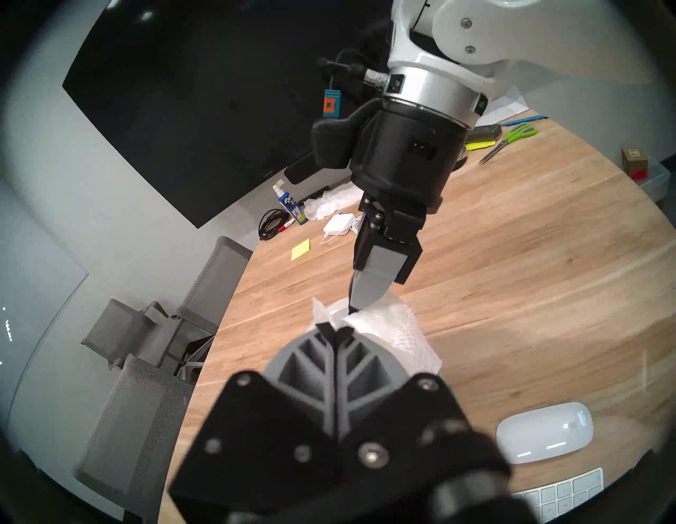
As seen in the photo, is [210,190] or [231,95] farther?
[210,190]

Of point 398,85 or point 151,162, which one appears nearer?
point 398,85

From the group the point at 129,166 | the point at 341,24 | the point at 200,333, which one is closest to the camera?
the point at 341,24

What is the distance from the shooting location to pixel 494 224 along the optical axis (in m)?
0.49

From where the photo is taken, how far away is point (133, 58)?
2.296 ft

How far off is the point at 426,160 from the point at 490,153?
2.028 feet

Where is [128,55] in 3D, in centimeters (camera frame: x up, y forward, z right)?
(73.3, 69.0, -74.5)

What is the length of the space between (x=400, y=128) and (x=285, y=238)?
91.2 centimetres

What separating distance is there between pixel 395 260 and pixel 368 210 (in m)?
0.04

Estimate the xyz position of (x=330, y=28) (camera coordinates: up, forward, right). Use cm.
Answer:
(68.5, 66.4, -1.7)

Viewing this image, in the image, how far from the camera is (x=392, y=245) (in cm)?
17.6

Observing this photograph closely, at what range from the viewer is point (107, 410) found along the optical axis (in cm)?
58.7

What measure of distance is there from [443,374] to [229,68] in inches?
40.08

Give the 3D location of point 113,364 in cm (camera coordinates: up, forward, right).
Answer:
(-71.3, 149.1, -152.3)

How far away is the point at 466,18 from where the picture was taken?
12.1 cm

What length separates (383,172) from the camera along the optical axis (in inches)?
7.10

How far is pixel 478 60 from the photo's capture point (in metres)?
0.14

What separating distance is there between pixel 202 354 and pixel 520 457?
2.27m

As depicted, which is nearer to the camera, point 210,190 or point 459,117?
point 459,117

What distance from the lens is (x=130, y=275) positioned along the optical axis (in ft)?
5.62

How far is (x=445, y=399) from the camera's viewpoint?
0.07 meters

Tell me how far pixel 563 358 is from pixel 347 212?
2.324 ft

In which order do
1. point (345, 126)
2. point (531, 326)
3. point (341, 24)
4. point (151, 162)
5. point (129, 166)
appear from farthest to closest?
point (129, 166), point (151, 162), point (341, 24), point (531, 326), point (345, 126)
